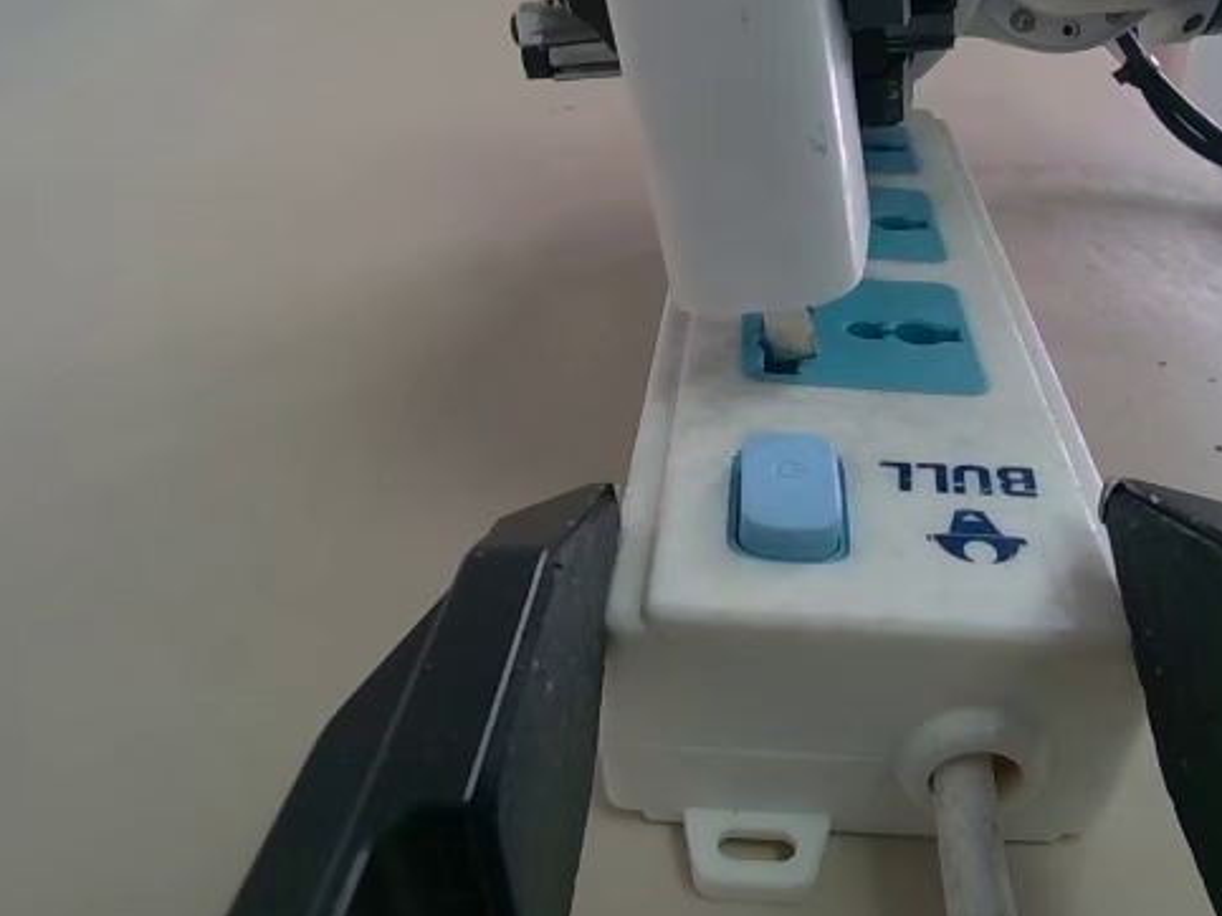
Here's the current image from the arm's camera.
What's the distance to the white charger at [724, 77] from the camera position in cm? Roughly is fine. Digits only.
9
What's the distance to the switch at [788, 502] from the camera position in cm? Roughly is fine. Digits only.
11
What's the distance to the power strip at [843, 557] from the camera position in cm? Roughly is fine. Digits only.
11
how far apart the white charger at [724, 77] and the power strip at [843, 557]
Use cm. Roughly is fine. Digits only.
5
